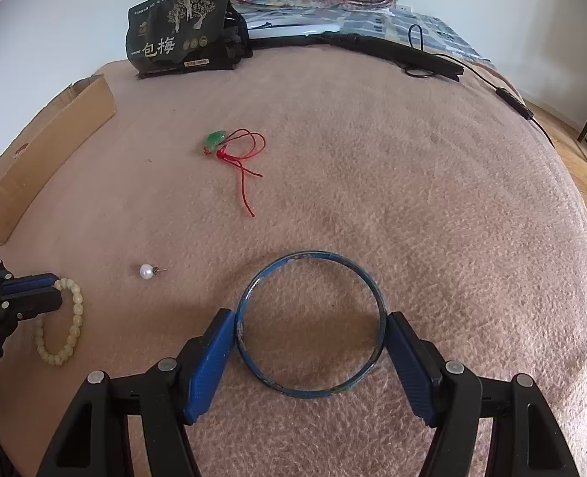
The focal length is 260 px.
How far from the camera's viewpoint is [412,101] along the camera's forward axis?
230mm

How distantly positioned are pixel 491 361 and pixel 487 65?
2.110 feet

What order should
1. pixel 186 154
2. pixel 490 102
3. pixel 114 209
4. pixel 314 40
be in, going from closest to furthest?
pixel 114 209 → pixel 186 154 → pixel 490 102 → pixel 314 40

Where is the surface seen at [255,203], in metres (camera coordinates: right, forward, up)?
(-0.024, 0.161, 0.022)

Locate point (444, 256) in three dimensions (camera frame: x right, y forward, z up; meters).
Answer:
(0.085, 0.132, -0.010)

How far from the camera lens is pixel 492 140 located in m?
0.193

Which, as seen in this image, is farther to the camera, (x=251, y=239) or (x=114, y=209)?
(x=114, y=209)

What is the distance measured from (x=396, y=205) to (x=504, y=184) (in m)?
0.110

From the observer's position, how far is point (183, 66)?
0.322 meters

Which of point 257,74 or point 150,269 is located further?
point 257,74

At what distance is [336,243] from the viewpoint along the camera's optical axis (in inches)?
5.58

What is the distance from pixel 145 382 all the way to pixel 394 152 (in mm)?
201

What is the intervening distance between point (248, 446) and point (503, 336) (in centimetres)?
14.1

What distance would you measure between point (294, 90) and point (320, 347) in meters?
0.245

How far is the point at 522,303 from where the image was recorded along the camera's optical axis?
10.9 cm

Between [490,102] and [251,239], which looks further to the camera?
[490,102]

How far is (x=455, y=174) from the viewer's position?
0.546ft

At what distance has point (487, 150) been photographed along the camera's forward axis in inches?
7.22

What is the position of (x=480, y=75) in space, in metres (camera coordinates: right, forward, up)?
(0.303, 0.290, 0.273)

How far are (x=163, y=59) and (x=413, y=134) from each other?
0.397 metres

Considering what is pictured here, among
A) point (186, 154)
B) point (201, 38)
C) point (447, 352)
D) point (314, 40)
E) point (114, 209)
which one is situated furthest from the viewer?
point (314, 40)

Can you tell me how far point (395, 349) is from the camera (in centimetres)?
9.5

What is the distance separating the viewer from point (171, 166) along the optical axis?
0.629 feet
